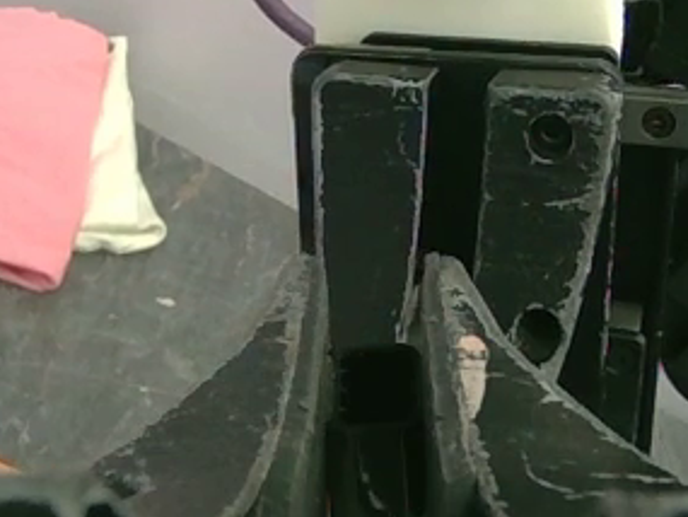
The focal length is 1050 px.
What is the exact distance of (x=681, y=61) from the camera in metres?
0.236

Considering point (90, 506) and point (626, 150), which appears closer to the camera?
point (90, 506)

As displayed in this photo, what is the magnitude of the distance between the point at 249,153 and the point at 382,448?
655 millimetres

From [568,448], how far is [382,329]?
91 millimetres

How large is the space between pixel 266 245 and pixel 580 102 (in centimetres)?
45.0

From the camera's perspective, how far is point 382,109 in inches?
7.03

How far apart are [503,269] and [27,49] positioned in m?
0.500

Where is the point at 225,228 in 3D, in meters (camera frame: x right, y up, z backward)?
(-0.068, 0.018, -0.610)

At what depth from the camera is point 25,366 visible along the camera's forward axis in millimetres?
479

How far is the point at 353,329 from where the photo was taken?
6.92 inches

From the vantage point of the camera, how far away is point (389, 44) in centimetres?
18.7

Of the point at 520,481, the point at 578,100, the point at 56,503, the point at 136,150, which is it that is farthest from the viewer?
the point at 136,150

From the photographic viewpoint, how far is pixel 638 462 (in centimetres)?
8.1

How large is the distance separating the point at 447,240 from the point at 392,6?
4.4 cm

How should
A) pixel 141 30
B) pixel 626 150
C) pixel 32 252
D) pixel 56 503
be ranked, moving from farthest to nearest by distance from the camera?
pixel 141 30 > pixel 32 252 > pixel 626 150 > pixel 56 503

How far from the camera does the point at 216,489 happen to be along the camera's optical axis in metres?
0.075

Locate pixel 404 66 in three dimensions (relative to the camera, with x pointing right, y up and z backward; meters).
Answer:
(0.011, 0.034, -0.183)

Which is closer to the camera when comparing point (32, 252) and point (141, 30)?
point (32, 252)

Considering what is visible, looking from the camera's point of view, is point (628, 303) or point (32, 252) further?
point (32, 252)

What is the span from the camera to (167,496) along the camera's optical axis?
0.241 feet

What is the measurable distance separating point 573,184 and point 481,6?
0.038 m

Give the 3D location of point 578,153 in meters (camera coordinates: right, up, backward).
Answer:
(0.038, 0.017, -0.168)

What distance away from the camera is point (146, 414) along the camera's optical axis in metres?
0.482
